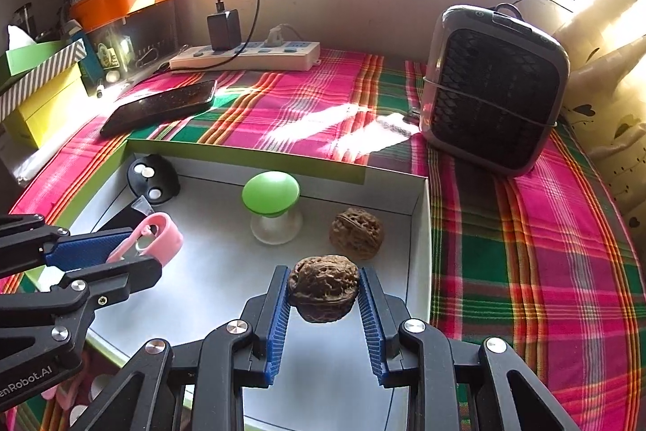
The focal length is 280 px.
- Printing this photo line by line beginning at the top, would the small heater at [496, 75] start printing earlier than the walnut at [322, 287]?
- Yes.
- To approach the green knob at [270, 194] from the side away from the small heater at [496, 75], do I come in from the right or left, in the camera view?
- Left.
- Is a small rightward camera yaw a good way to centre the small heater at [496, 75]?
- Yes.
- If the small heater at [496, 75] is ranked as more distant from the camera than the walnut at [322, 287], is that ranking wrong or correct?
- Correct.
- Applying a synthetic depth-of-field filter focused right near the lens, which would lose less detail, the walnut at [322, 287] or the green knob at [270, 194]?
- The walnut.
